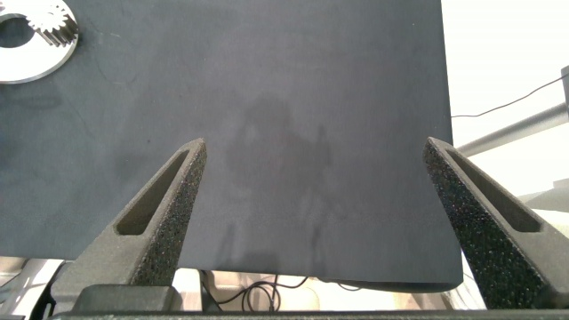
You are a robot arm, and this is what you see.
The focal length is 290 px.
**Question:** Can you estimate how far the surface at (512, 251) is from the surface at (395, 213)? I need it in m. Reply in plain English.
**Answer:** The distance of the surface at (395, 213) from the surface at (512, 251) is about 0.307 m.

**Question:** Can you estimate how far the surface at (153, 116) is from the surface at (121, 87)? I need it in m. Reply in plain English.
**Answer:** The distance of the surface at (121, 87) from the surface at (153, 116) is about 0.057 m.

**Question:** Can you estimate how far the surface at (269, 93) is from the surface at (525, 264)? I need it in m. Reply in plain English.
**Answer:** The distance of the surface at (525, 264) from the surface at (269, 93) is about 0.347 m.

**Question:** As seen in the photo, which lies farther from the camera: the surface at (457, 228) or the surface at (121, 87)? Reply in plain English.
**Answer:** In this photo, of the surface at (457, 228) and the surface at (121, 87), the more distant one is the surface at (121, 87).

